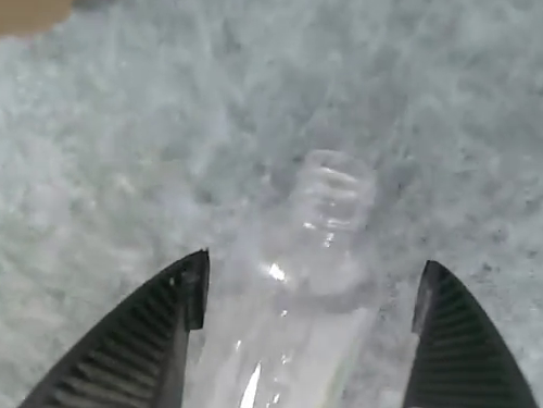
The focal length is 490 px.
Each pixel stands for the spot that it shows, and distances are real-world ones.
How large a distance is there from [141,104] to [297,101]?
0.142 feet

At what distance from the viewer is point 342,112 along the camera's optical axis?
136mm

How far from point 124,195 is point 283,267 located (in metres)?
0.054

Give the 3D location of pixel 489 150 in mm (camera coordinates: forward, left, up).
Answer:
(141, -62, 15)

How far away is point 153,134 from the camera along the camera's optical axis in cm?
13.8

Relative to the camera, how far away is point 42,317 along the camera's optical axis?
0.163 m

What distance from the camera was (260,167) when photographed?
14.2 centimetres

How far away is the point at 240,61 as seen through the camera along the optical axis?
13.1cm

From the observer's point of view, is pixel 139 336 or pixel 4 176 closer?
pixel 139 336

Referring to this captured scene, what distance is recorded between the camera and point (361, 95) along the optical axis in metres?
0.134

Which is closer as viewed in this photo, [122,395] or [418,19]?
[122,395]

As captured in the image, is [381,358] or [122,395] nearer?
[122,395]

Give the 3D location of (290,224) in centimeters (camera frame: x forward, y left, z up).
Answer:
(15.0, -0.6, -0.6)

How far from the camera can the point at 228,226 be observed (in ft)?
0.491

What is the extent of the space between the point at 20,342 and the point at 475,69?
0.545 ft

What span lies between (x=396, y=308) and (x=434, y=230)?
3.0 cm

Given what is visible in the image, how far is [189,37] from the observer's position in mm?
129

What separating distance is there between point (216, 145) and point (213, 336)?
66 mm

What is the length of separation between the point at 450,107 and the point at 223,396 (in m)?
0.120

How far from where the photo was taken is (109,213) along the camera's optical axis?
148 mm

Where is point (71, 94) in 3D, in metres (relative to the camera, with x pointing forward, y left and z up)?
(0.134, 0.055, 0.030)
